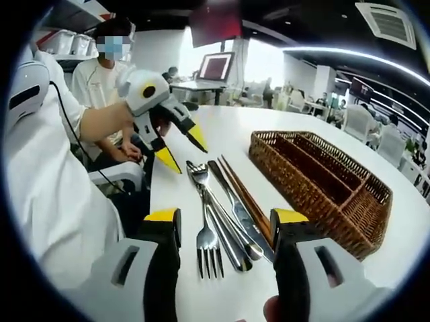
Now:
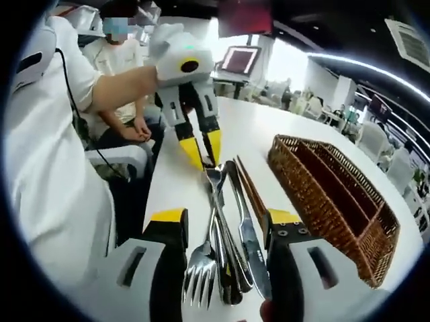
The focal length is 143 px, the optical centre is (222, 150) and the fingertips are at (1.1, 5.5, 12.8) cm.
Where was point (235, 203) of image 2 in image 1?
[224, 193]
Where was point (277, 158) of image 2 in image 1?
[257, 152]
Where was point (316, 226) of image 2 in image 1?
[299, 202]
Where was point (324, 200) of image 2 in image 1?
[301, 180]
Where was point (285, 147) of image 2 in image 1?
[261, 141]
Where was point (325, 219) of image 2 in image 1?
[305, 194]
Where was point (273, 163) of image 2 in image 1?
[253, 156]
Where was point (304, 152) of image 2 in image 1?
[282, 143]
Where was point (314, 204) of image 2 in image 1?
[294, 184]
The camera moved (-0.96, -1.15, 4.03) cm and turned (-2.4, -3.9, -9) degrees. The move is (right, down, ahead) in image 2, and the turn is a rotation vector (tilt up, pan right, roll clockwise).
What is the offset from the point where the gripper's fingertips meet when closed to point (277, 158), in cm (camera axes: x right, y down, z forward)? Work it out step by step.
Same point in image 1: (257, 152)
Lens distortion: too large to triangulate
Estimated depth ≈ 25.3 cm
Right of the camera ≈ 10.3 cm
Down from the camera ≈ 1.5 cm
Offset = (right, down, depth) - fingertips = (10.3, 1.5, 25.3) - (1.1, 5.5, 12.8) = (9.2, -4.0, 12.5) cm
Between the fingers? no
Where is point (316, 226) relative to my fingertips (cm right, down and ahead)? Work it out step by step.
Same point in image 1: (299, 202)
Lens distortion: too large to triangulate
Estimated depth ≈ 14.2 cm
Right of the camera ≈ 12.8 cm
Down from the camera ≈ 10.3 cm
Offset = (right, down, depth) - fingertips = (12.8, 10.3, 14.2) - (1.1, 5.5, 12.8) = (11.7, 4.8, 1.4) cm
Between the fingers? no
